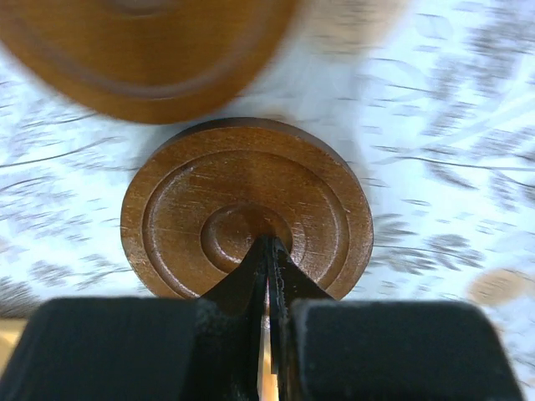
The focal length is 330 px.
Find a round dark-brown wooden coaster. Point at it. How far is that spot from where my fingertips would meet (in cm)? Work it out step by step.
Where the fingertips would meet: at (268, 245), depth ~ 14.9 cm
Round dark-brown wooden coaster: at (231, 181), depth ~ 13.3 cm
Forward = object depth - fingertip depth = 13.3 - 14.9 = -1.6 cm
Right of the fingertips ~ -1.5 cm
Down from the fingertips ~ -2.8 cm
Distance = sqrt(forward**2 + right**2 + down**2) = sqrt((-1.6)**2 + (-1.5)**2 + (-2.8)**2) = 3.6 cm
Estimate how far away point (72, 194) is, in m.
0.140
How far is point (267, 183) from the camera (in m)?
0.133
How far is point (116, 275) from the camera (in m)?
0.165
